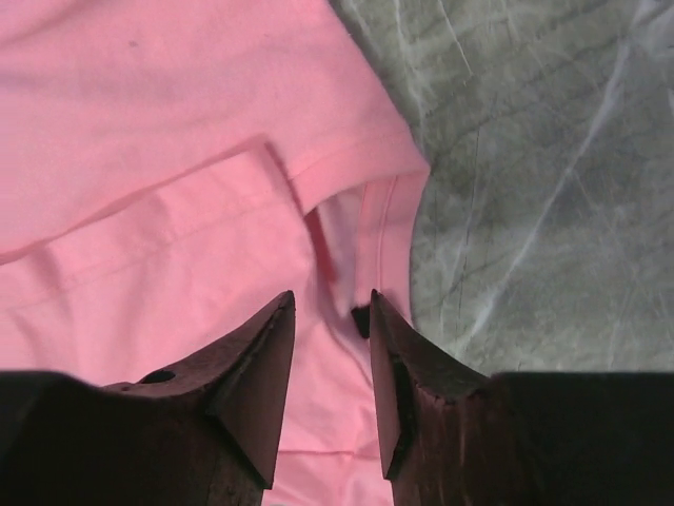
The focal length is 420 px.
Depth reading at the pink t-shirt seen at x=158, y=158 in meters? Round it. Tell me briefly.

Close to 0.17 m.

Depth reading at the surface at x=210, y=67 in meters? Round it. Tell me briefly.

Close to 0.15 m.

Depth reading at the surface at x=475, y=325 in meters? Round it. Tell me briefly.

Close to 0.19 m.

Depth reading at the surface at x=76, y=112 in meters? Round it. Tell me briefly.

Close to 0.17 m.

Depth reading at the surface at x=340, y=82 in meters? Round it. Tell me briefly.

Close to 0.15 m.

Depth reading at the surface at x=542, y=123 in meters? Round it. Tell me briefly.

Close to 0.15 m.

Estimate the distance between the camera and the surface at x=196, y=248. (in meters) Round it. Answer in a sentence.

The surface at x=196, y=248 sits about 0.19 m away.

